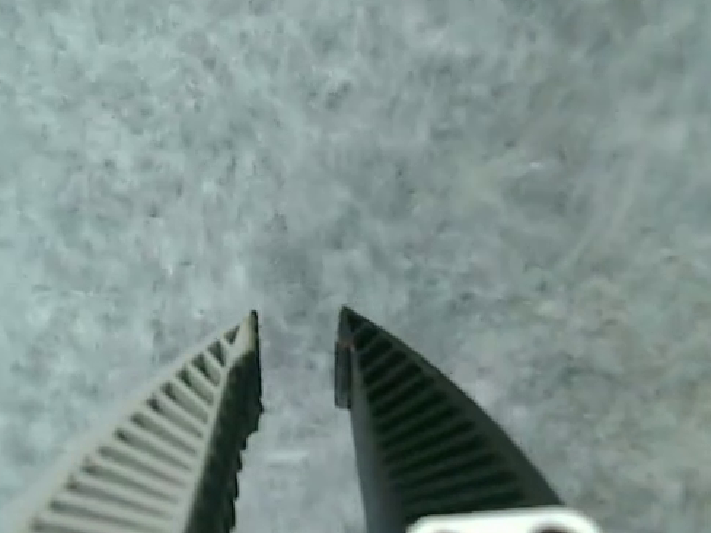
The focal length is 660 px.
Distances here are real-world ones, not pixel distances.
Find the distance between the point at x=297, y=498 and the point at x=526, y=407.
My estimate is 5.2 cm.
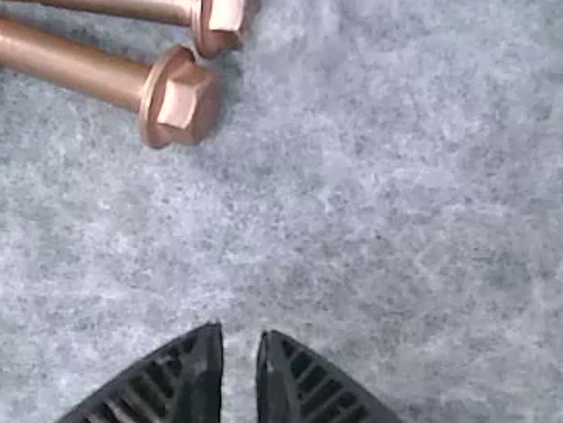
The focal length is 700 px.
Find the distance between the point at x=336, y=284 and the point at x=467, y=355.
My estimate is 2.9 cm.
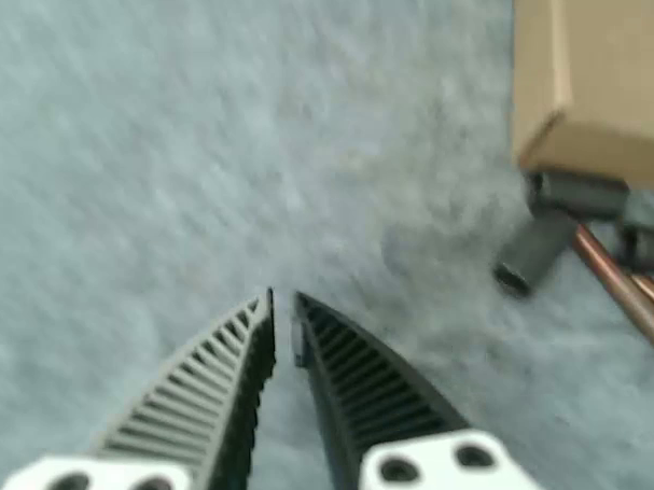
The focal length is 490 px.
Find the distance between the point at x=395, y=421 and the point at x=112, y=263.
My estimate is 12.5 cm.
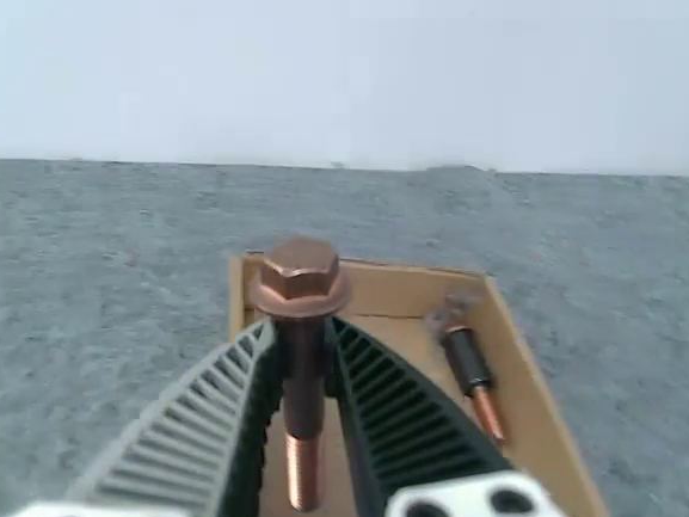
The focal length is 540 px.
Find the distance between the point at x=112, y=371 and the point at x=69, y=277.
My estimate is 8.4 cm.
